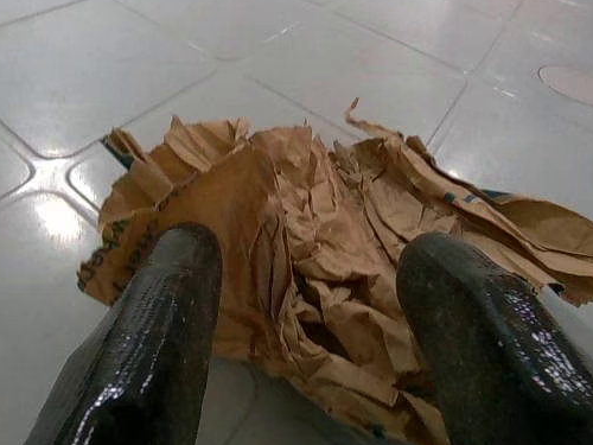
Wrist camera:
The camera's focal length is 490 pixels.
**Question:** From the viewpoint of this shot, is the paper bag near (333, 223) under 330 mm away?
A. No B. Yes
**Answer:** B

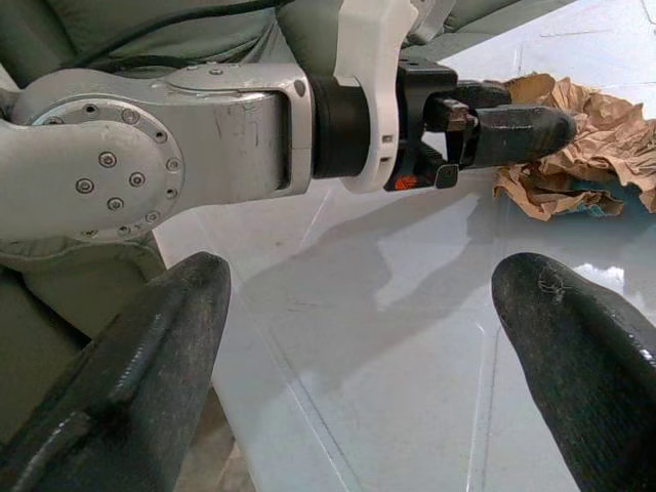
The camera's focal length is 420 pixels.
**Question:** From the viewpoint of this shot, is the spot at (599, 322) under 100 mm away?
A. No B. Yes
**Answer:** B

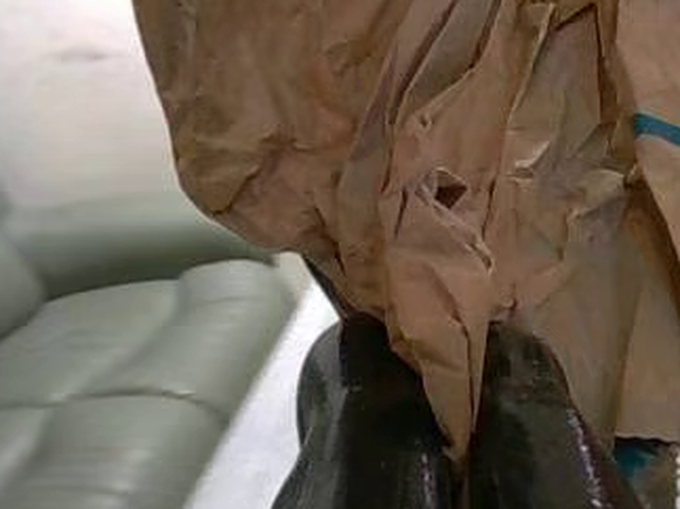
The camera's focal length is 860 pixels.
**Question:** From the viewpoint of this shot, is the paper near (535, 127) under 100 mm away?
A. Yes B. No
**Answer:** B

